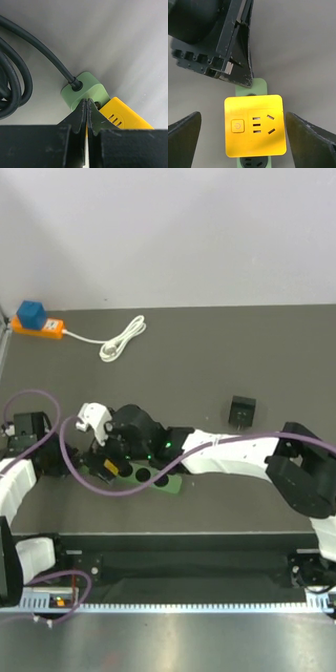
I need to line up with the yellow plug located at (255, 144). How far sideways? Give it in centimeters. Right by 1.1 centimeters
